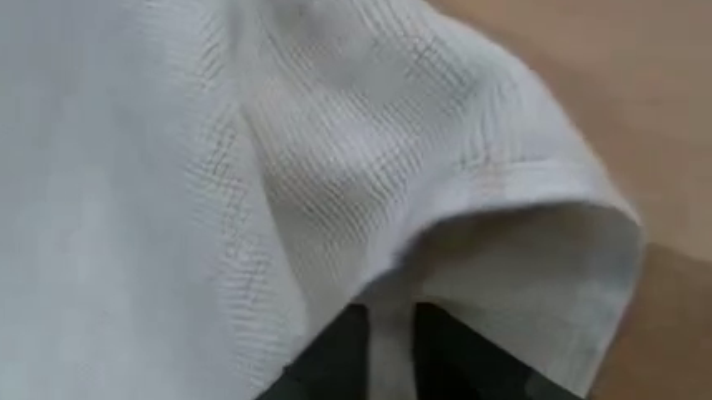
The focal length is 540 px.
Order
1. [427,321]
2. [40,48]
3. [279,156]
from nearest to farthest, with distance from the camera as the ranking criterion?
[427,321] → [279,156] → [40,48]

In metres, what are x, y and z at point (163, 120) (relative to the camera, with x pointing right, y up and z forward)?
(-0.053, 0.022, 0.149)

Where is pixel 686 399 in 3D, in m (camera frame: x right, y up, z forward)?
(0.061, -0.037, 0.097)

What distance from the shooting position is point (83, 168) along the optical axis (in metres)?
0.17

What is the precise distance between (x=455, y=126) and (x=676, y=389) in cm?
6.5

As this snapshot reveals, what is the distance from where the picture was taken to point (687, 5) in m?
0.10

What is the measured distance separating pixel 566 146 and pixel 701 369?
0.155ft

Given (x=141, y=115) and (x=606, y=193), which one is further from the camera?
(x=141, y=115)

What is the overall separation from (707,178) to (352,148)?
69 millimetres

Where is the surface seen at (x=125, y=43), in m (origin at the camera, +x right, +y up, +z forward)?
(-0.068, 0.046, 0.159)

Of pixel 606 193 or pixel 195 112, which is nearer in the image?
pixel 606 193

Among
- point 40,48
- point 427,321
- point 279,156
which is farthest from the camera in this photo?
point 40,48

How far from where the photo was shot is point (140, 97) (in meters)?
0.15

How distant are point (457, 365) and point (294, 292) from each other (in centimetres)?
6.1

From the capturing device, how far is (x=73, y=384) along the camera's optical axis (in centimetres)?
16.5

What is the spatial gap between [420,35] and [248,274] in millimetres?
68

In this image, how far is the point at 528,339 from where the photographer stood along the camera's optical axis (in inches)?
4.23

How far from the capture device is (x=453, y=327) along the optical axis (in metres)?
0.09

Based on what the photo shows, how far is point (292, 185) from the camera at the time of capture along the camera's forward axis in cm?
13.0

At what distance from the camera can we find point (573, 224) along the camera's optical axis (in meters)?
0.10

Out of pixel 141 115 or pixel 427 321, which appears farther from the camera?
pixel 141 115

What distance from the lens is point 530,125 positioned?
10.4cm
